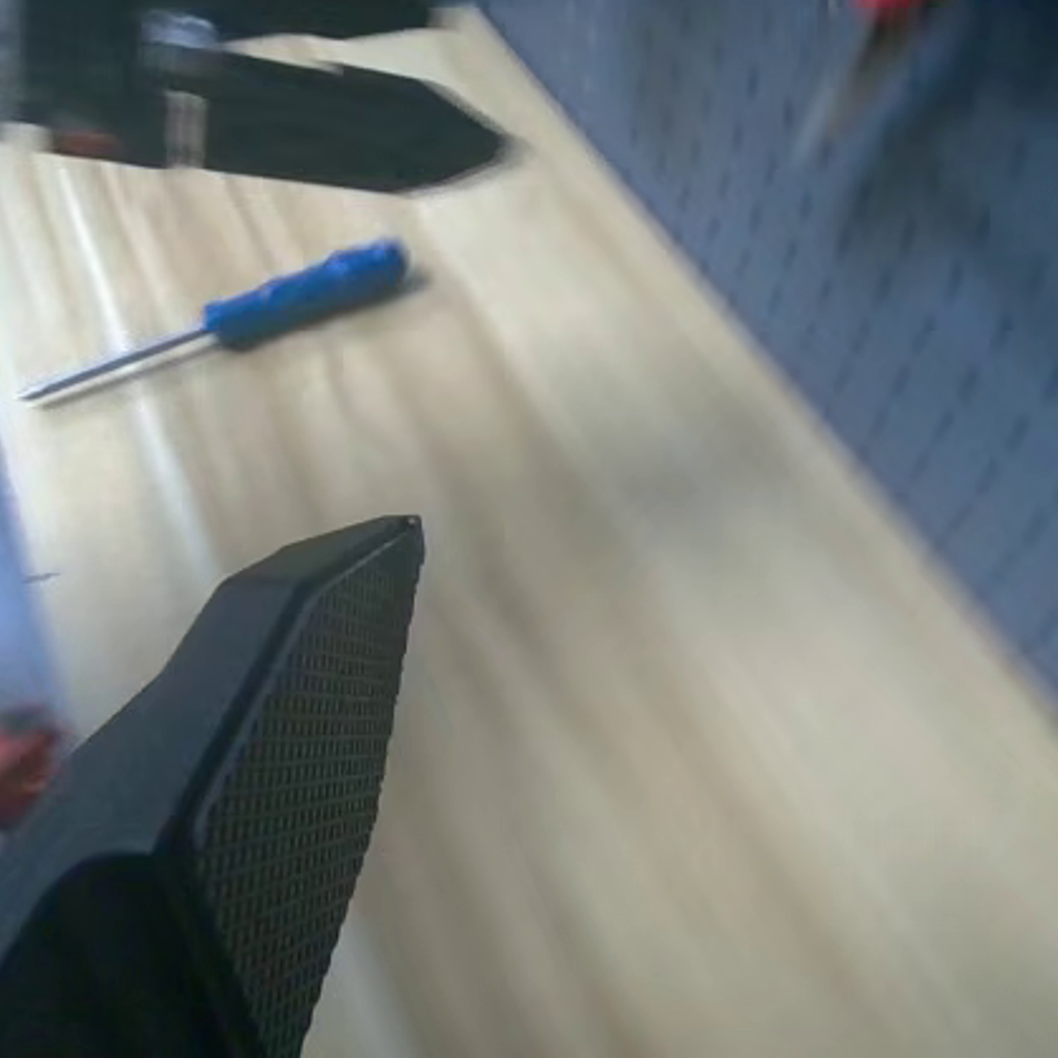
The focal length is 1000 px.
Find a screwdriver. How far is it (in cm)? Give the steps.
Pixel: (354, 276)
Edge pixels: (24, 399), (406, 258)
Size in pixels = √((406 − 24)² + (399 − 258)²) = 407 px
Physical size ≈ 15.5 cm
Distance = focal length × physical size / size in pixels = 1000 × 15.5 / 407 = 38.1 cm
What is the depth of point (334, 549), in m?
0.088
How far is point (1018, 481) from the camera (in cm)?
31.6
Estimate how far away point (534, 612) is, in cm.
33.8
